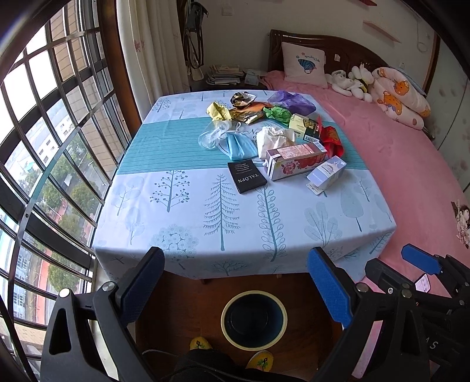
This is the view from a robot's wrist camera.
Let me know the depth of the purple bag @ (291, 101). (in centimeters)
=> 44.2 cm
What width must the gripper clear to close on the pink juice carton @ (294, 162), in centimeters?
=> 6.4 cm
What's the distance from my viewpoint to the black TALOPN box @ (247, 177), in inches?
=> 14.1 in
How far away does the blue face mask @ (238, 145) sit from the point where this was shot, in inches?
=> 15.7 in
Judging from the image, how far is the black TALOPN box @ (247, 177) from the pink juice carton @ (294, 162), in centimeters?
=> 9.9 cm
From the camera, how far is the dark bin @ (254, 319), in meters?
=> 0.727 m
